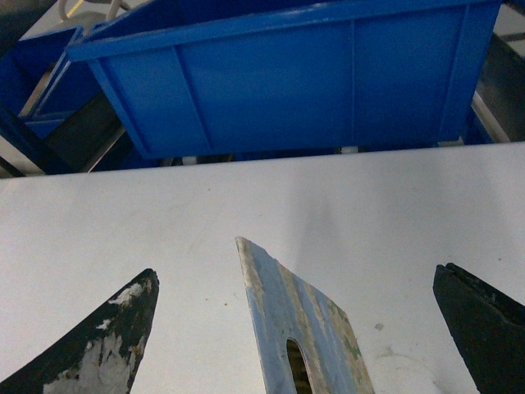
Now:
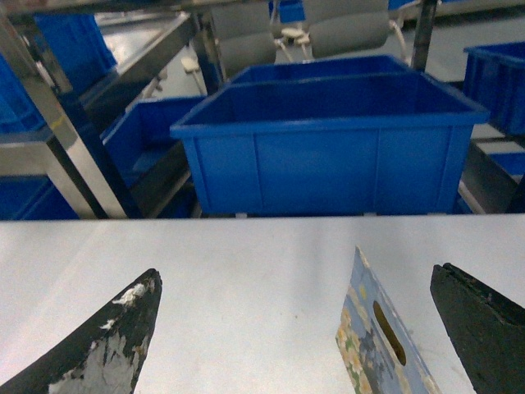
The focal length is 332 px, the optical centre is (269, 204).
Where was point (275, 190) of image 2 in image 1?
[222, 124]
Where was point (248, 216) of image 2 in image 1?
[196, 161]
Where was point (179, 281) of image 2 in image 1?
[89, 256]
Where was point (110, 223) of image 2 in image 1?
[19, 182]
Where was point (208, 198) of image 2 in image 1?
[143, 140]
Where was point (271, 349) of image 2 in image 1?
[189, 352]
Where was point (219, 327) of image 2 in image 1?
hidden
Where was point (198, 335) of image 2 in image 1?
hidden
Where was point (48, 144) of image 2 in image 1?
out of view
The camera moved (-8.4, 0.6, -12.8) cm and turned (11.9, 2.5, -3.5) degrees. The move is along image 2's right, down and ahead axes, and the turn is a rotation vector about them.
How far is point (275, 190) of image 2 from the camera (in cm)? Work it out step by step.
In image 1: (222, 124)
Lens distortion: small
Corrected for the turn = (222, 124) rotated by (-11.9, -2.5, 3.5) degrees = (211, 191)
Parallax in x = 211 - 275 = -64 px
Pixels from centre = 211 - 269 = -58 px
Depth = (focal length * move right - pixels from centre * move ahead) / parallax = (332 * (-8.4) - (-58) * (-12.8)) / (-64) = (-2788.8 - 742.4) / (-64) = -3531.2 / (-64) = 55.2 cm
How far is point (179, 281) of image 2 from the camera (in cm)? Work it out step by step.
In image 1: (89, 256)
Lens distortion: small
Corrected for the turn = (89, 256) rotated by (-11.9, -2.5, 3.5) degrees = (54, 320)
Parallax in x = 54 - 179 = -125 px
Pixels from centre = 54 - 269 = -215 px
Depth = (focal length * move right - pixels from centre * move ahead) / parallax = (332 * (-8.4) - (-215) * (-12.8)) / (-125) = (-2788.8 - 2752) / (-125) = -5540.8 / (-125) = 44.3 cm
